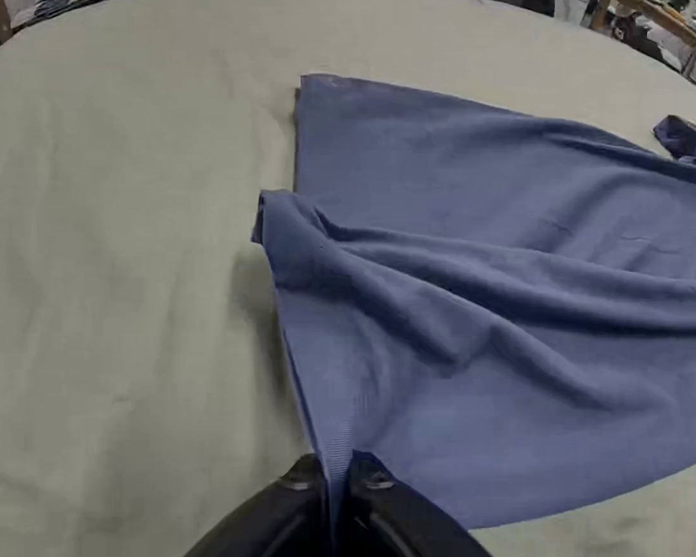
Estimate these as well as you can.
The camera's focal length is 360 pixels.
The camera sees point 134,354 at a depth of 15.0 cm.
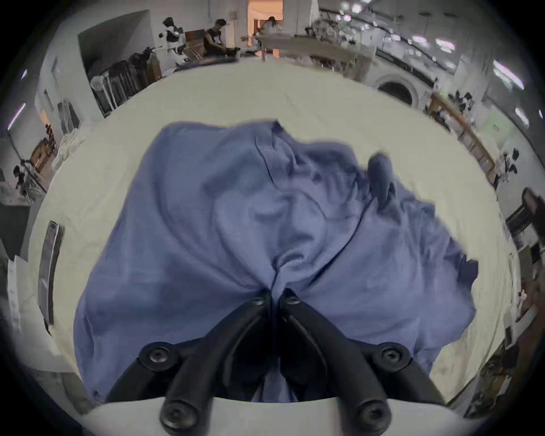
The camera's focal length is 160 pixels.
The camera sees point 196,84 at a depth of 31.6 cm.
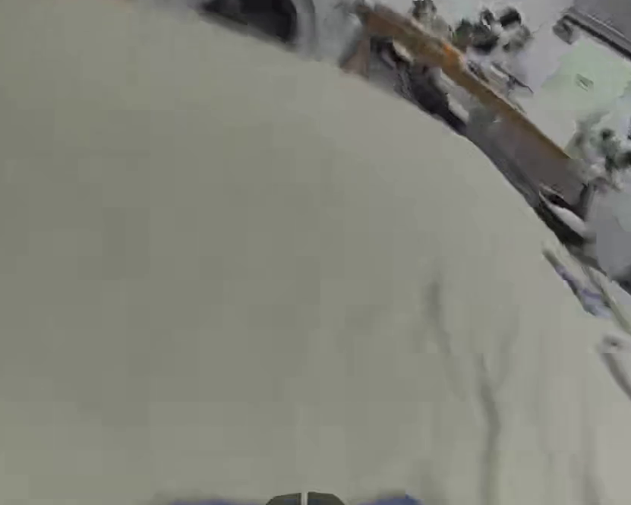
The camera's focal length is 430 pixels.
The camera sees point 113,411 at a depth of 18.8 cm.
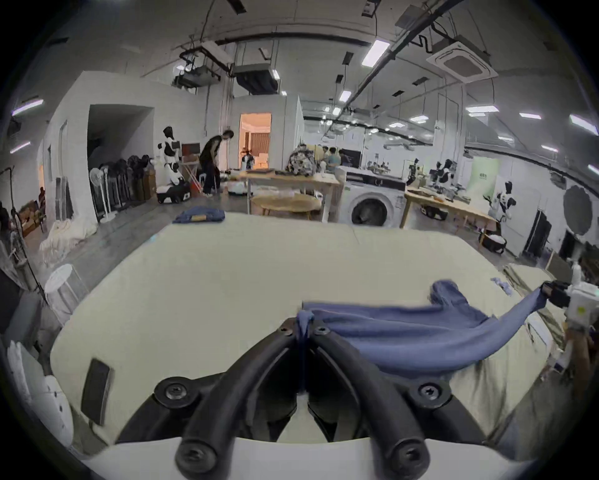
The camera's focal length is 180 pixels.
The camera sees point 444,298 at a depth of 44.3 cm.
